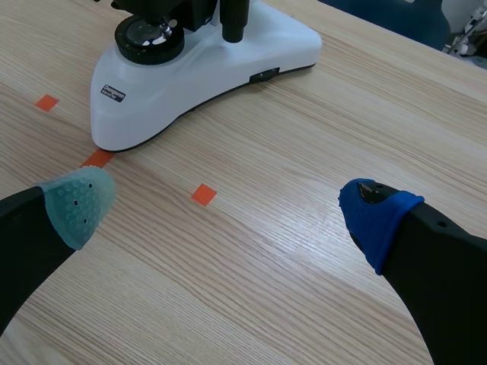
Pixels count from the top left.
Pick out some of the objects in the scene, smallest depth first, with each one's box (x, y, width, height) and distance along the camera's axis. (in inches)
1. white microscope: [91, 0, 231, 151], 11.1 in
2. orange tape piece: [192, 184, 25, 22], 11.9 in
3. orange tape piece: [81, 148, 35, 20], 12.2 in
4. orange tape piece: [35, 94, 24, 18], 13.3 in

